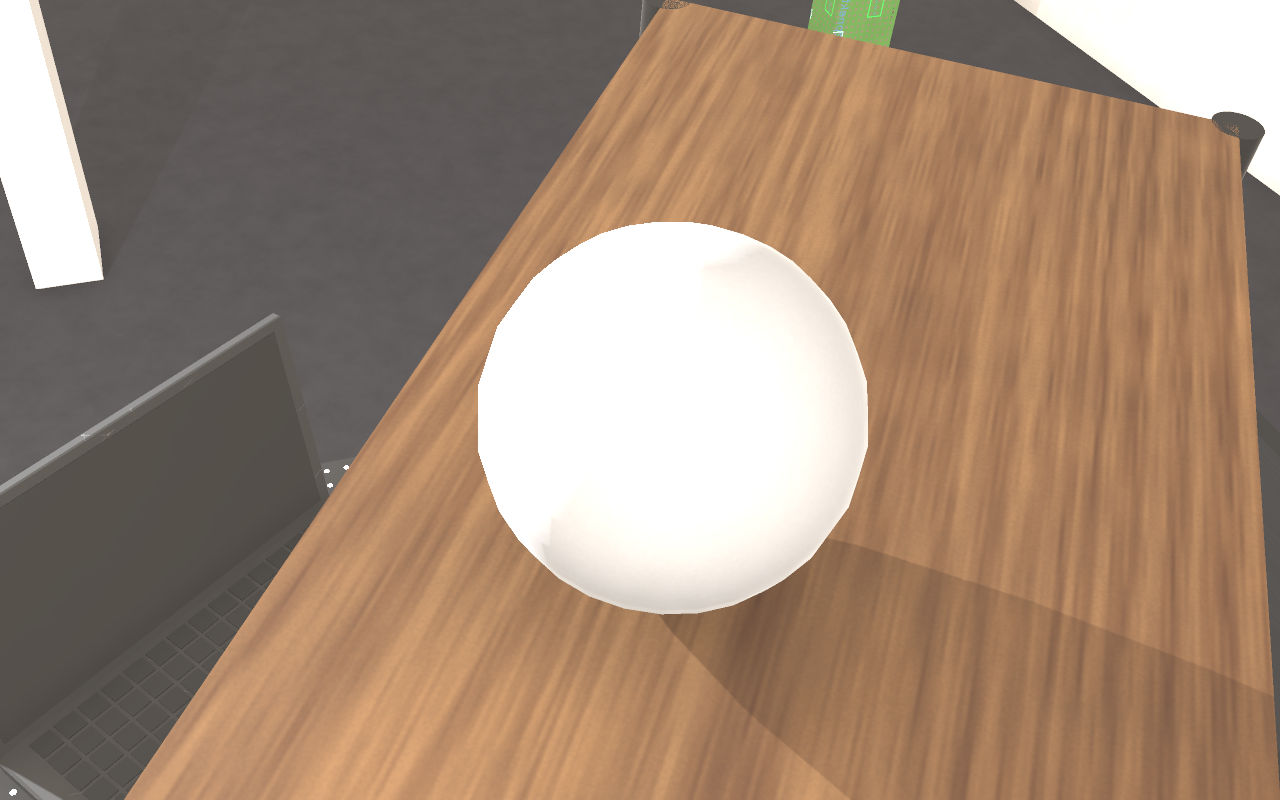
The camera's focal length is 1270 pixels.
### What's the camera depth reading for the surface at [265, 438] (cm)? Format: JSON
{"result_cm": 95.3}

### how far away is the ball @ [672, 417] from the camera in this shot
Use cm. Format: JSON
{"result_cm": 18.5}

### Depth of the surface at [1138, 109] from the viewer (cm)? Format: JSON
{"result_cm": 37.6}

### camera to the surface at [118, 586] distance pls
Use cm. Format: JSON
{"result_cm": 88.5}

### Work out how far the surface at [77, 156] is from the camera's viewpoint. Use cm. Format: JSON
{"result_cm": 246.1}

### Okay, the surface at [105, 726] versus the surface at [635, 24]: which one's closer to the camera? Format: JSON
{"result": "surface at [105, 726]"}

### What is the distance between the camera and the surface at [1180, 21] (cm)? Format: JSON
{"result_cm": 322.4}

